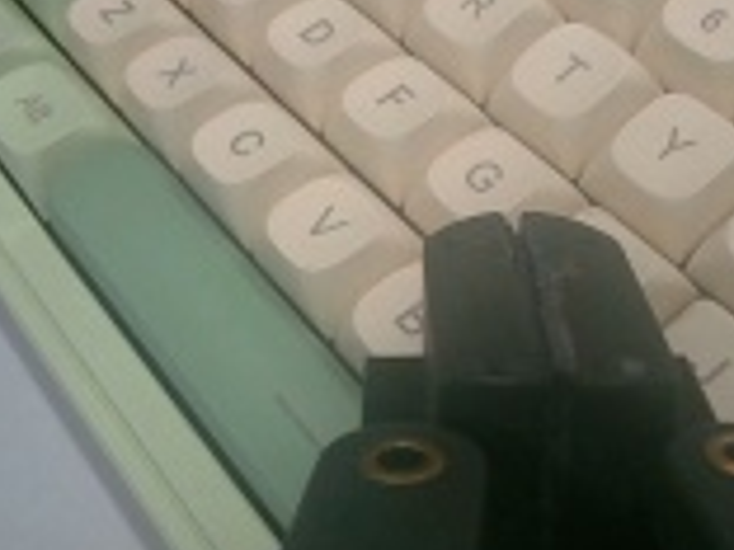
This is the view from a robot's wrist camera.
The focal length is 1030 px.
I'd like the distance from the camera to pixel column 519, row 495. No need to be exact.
about 8 cm
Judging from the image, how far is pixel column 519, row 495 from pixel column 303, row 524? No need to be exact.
about 2 cm
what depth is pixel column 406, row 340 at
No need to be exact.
about 12 cm
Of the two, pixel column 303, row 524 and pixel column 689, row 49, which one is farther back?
pixel column 689, row 49
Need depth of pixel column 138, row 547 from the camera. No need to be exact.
about 14 cm
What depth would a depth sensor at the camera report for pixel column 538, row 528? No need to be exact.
about 8 cm
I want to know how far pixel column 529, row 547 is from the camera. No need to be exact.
about 8 cm
